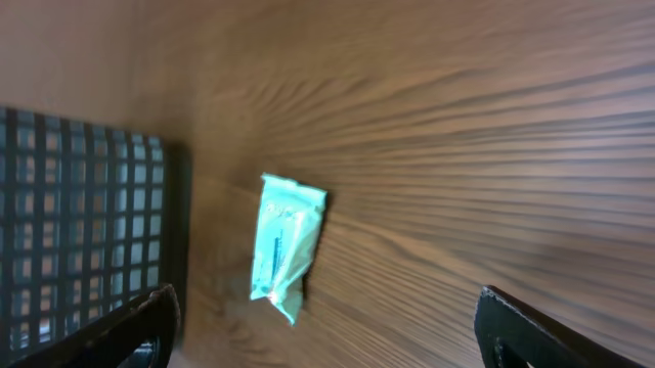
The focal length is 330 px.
**Question:** i need the depth for the teal pouch
Give it in centimeters.
**Answer:** Its depth is about 30.1 centimeters.

**Question:** Along its longest axis, how long is the teal pouch? Give it in centimeters.
**Answer:** 11.5 centimeters.

